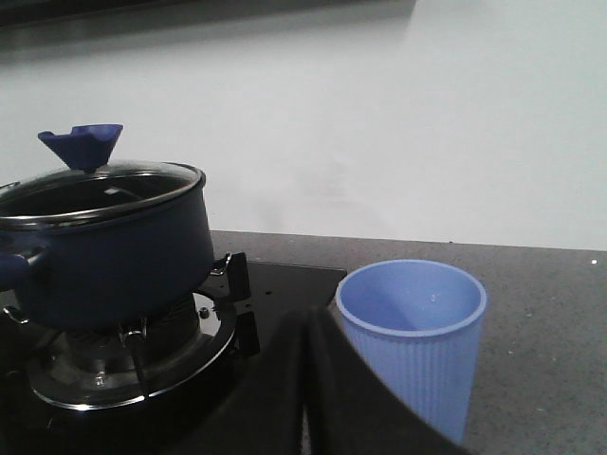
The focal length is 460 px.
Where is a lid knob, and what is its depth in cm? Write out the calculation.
Pixel: (85, 149)
Opposite edges: (80, 126), (83, 170)
Apparent span = sqrt((83 - 80)**2 + (170 - 126)**2) = 44 px
True span ~ 3.3 cm
Depth = focal length * true span / apparent span = 460 * 3.3 / 44 = 34.5 cm
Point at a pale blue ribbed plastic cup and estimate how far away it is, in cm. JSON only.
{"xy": [412, 312], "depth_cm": 30.2}
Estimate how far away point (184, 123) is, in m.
0.634
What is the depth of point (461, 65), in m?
0.508
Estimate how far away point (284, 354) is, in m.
0.088
